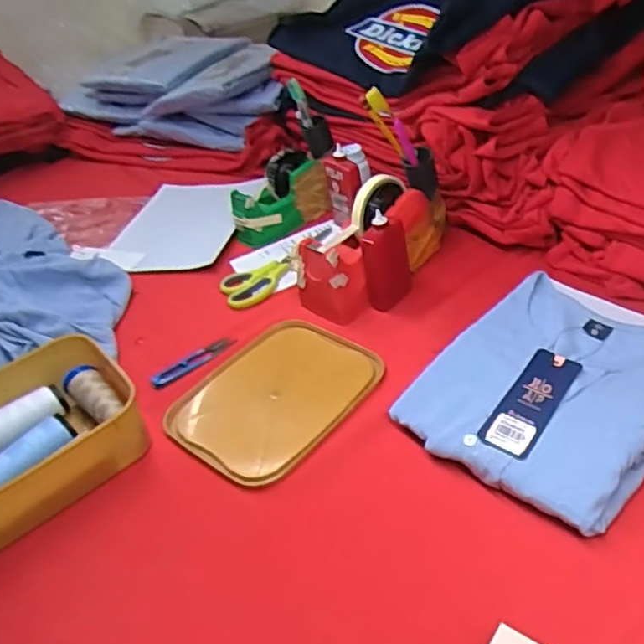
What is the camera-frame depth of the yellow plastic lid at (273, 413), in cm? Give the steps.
Opposite edges: (204, 463), (338, 336)
True span parallel to the image plane ≈ 19.0 cm
Span in the image = sqrt((338 - 204)^2 + (463 - 336)^2) = 185 px
Focal length ≈ 640 px
Distance = focal length * true span / span in the image = 640 * 19.0 / 185 = 65.7 cm
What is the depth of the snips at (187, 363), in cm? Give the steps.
Opposite edges: (152, 386), (233, 339)
True span parallel to the image plane ≈ 10.6 cm
Span in the image = sqrt((233 - 152)^2 + (386 - 339)^2) = 94 px
Distance = focal length * true span / span in the image = 640 * 10.6 / 94 = 72.2 cm
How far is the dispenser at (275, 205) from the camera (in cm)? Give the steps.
Opposite edges: (233, 219), (324, 172)
True span parallel to the image plane ≈ 14.6 cm
Span in the image = sqrt((324 - 233)^2 + (219 - 172)^2) = 102 px
Distance = focal length * true span / span in the image = 640 * 14.6 / 102 = 91.6 cm
